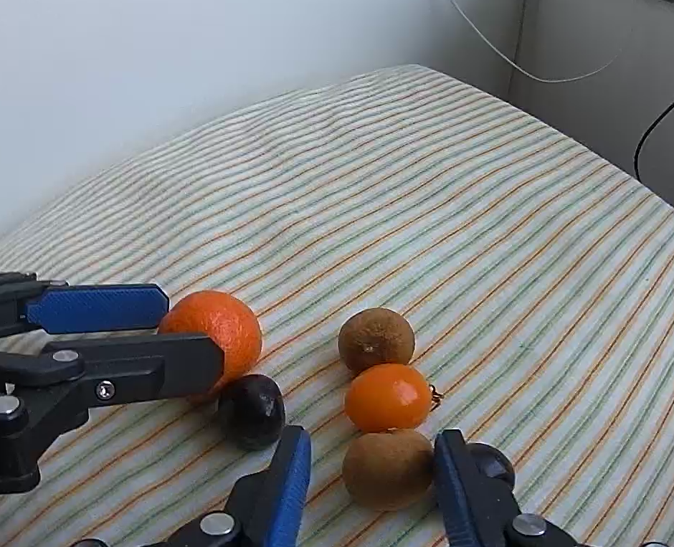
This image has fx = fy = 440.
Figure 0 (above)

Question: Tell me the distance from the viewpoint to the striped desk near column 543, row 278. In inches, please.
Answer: Looks like 7.3 in.

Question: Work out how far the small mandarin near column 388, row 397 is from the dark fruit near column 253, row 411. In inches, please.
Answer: approx 1.7 in

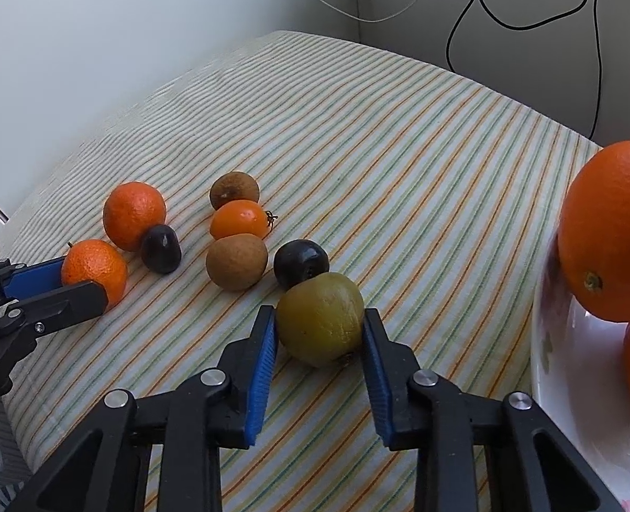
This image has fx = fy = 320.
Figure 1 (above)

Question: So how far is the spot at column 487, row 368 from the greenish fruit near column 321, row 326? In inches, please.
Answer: Best guess: 2.8 in.

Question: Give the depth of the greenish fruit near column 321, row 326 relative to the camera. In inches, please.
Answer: Looks like 4.1 in.

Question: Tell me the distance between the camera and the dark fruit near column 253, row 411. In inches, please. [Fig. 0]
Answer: 5.1 in or so.

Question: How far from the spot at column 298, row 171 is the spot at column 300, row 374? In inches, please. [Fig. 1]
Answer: ~4.6 in

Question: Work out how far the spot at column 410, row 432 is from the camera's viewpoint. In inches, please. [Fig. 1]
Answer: 2.6 in from the camera.

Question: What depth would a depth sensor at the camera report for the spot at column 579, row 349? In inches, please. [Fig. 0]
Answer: It's 6.2 in away.

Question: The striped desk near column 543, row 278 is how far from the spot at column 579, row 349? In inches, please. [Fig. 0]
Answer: Somewhere around 1.6 in.

